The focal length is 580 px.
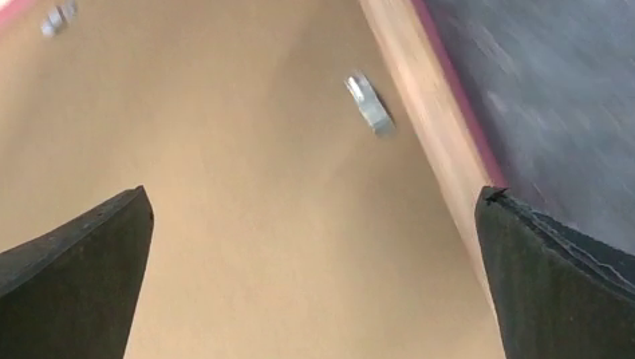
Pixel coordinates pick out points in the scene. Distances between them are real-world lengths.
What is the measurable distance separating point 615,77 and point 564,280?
0.328 ft

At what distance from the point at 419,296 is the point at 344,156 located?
5.6 cm

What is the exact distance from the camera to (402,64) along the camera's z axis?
0.20 meters

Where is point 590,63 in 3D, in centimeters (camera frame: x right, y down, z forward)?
(8.4, -3.6, 17.4)

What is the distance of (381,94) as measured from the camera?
0.664 ft

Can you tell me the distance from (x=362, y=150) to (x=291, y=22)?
0.186ft

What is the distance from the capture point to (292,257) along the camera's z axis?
22.4 cm

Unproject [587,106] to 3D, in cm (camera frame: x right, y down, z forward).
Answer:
(8.3, -2.3, 17.6)

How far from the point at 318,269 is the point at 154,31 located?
12.4 centimetres

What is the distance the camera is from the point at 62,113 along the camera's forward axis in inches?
10.87

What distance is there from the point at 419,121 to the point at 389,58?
2.5 centimetres

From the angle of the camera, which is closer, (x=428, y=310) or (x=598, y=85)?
(x=598, y=85)

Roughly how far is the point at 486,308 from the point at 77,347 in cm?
13.5

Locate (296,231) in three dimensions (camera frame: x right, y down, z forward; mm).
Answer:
(-8, 19, 222)

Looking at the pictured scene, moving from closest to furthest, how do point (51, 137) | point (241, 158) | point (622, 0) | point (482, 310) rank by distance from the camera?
1. point (622, 0)
2. point (482, 310)
3. point (241, 158)
4. point (51, 137)

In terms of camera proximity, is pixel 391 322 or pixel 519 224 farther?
pixel 391 322

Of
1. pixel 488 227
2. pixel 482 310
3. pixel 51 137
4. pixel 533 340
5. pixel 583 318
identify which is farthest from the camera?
pixel 51 137

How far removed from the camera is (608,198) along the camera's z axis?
0.18 metres

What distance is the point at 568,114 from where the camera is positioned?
0.586 ft

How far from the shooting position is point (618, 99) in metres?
0.17

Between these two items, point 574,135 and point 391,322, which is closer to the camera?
point 574,135

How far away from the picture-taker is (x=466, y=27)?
189 mm

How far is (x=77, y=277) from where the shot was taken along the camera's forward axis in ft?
0.34
